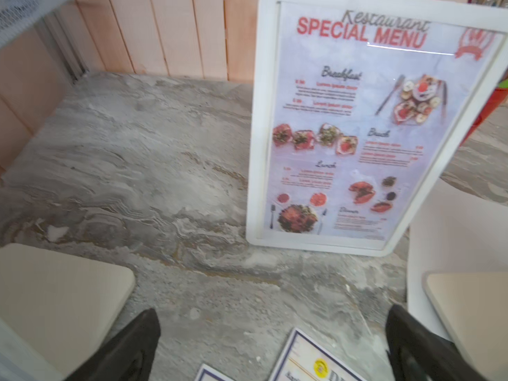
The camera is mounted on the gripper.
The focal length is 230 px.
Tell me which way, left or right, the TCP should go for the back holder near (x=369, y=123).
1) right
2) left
1

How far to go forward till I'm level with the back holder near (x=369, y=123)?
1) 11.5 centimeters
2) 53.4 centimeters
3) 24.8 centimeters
1

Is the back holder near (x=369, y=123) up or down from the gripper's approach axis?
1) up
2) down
1

